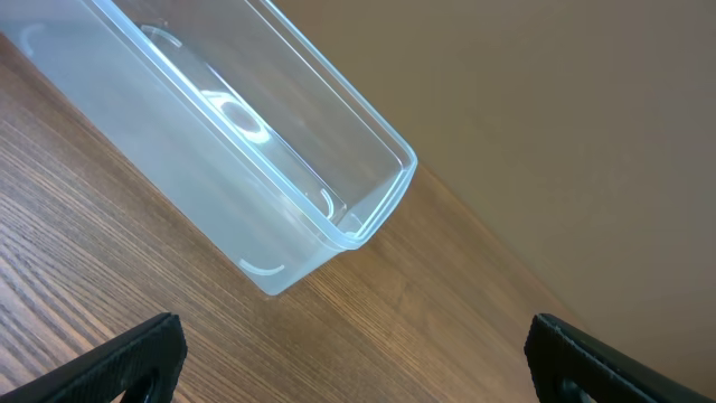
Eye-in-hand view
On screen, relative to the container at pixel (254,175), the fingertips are lower.
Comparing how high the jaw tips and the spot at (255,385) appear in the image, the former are higher.
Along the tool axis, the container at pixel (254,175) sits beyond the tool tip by 128 mm.
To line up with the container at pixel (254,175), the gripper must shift left.
